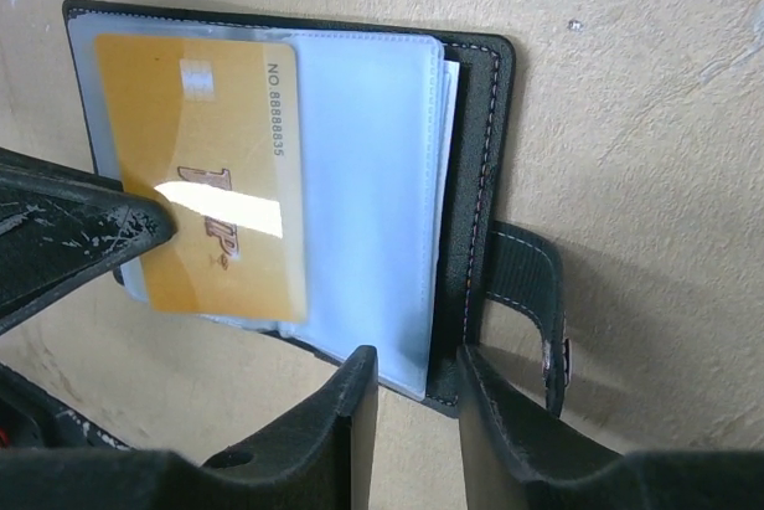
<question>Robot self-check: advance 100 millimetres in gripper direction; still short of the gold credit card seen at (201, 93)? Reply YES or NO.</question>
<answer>NO</answer>
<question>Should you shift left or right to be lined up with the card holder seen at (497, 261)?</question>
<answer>Right</answer>
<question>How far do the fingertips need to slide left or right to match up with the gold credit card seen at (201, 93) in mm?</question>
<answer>Left: 59 millimetres</answer>
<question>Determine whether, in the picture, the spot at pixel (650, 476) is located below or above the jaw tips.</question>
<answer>Below</answer>
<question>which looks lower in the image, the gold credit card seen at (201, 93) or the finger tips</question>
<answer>The finger tips</answer>
